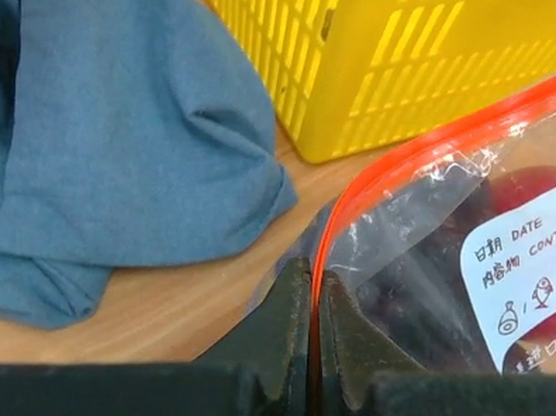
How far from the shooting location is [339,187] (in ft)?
1.372

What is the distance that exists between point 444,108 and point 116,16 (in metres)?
0.244

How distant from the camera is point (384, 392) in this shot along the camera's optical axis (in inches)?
1.46

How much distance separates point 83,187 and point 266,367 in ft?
0.869

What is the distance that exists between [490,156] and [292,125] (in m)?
0.236

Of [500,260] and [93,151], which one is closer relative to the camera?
[500,260]

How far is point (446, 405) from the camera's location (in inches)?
1.28

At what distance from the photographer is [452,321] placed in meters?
0.185

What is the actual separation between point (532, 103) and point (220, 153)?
213mm

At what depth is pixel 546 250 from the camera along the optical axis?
19.7 cm

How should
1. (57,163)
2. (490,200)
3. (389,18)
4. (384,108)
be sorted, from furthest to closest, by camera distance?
(384,108), (57,163), (389,18), (490,200)

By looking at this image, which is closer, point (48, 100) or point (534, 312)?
point (534, 312)

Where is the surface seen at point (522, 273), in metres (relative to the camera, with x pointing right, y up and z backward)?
(0.089, -0.024, -0.194)

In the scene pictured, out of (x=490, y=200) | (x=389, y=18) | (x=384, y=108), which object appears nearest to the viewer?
(x=490, y=200)

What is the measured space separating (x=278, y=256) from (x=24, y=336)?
0.158 m

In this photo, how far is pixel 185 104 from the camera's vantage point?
13.42 inches

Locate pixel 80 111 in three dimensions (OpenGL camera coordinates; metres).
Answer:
(-0.112, 0.055, -0.320)

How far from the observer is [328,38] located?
0.316 m

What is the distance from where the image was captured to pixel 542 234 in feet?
0.642

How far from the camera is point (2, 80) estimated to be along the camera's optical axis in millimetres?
344

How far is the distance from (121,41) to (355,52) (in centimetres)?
15.3

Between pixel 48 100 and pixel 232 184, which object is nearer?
pixel 48 100

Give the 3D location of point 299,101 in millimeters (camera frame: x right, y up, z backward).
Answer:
(15, 73, -381)
